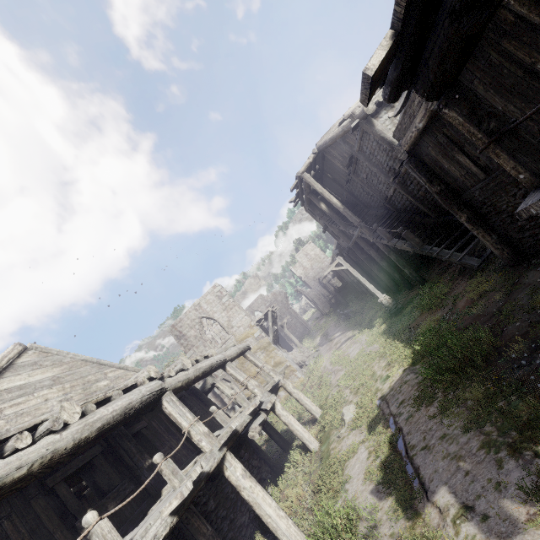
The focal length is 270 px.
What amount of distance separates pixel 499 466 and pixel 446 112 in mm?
4875

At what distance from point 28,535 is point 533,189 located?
33.5 feet

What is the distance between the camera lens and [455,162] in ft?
24.6

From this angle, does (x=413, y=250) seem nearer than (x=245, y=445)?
No

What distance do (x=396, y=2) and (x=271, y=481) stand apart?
1261cm

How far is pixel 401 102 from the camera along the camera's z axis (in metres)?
7.94

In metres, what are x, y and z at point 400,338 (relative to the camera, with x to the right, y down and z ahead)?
(5.44, 2.87, 11.27)

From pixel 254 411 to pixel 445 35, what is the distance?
32.1 feet

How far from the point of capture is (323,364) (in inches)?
807

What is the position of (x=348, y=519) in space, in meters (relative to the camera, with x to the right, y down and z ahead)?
(1.43, 4.51, 4.89)

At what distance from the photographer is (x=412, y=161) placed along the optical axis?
28.4 feet

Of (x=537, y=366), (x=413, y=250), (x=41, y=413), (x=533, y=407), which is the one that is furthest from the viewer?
(x=413, y=250)

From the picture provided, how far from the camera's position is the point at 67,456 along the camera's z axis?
15.3ft

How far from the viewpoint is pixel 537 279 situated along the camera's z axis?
674 cm

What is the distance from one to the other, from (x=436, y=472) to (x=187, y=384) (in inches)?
260

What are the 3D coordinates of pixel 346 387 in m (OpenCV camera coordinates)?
(3.43, 5.28, 12.12)

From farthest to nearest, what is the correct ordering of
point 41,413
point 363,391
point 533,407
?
point 363,391, point 41,413, point 533,407

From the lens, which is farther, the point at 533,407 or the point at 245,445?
the point at 245,445

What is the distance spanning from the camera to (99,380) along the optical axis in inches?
359

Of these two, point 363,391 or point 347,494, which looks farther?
point 363,391

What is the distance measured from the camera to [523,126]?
17.9 ft

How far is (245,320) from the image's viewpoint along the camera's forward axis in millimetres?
23484

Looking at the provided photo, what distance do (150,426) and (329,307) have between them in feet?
131
